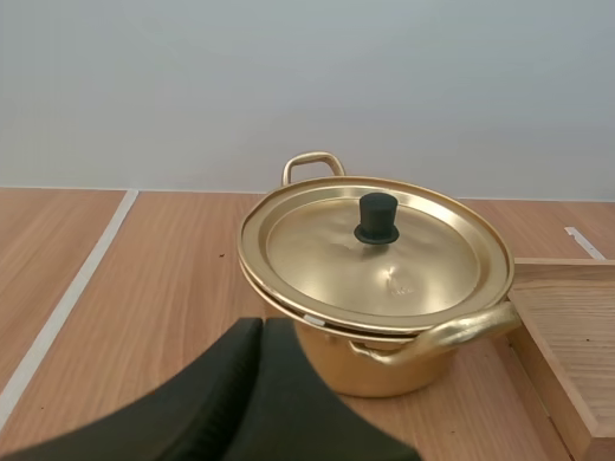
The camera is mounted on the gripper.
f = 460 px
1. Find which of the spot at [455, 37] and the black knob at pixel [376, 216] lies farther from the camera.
the spot at [455, 37]
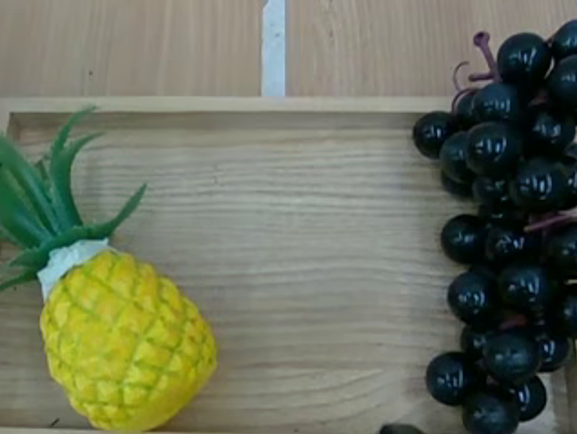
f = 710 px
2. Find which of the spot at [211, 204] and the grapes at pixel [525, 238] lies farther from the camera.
the spot at [211, 204]
